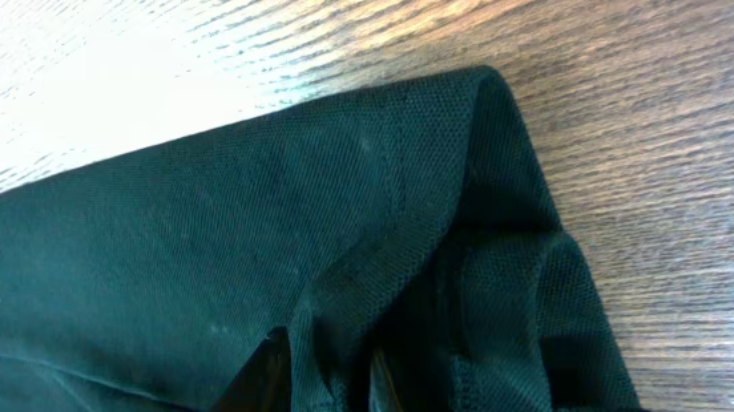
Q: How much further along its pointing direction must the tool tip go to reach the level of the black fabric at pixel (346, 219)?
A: That'd be 0.9 in.
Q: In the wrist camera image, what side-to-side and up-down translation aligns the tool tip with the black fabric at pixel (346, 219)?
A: 0.1 in to the right and 0.8 in up, then it's aligned.
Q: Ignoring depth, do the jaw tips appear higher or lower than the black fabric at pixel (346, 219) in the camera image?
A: The jaw tips are lower in the camera image.
